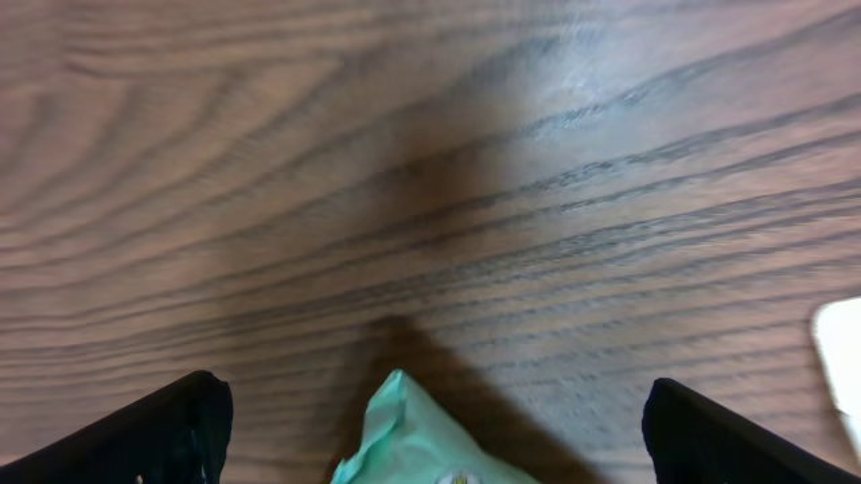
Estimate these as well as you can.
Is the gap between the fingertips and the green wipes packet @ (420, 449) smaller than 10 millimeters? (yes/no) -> no
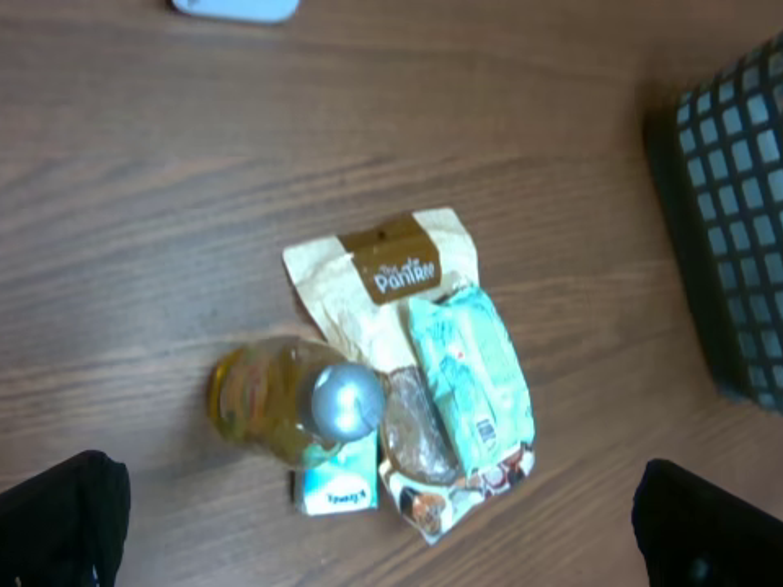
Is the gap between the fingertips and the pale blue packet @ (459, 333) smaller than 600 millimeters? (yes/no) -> yes
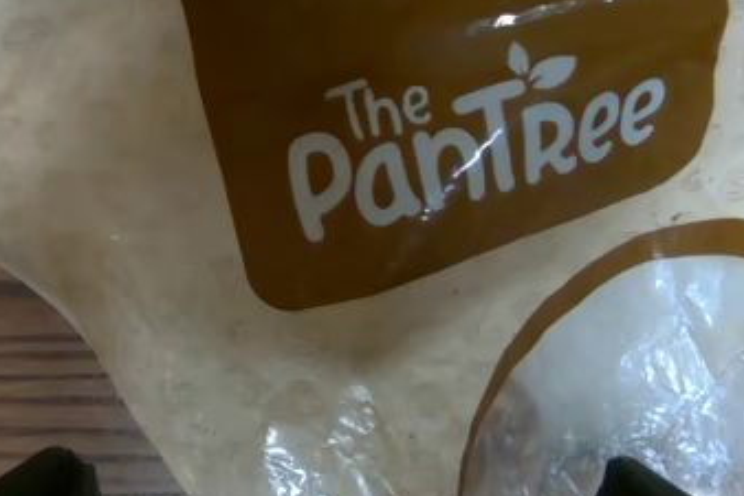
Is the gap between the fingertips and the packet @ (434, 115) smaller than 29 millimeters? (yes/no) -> no
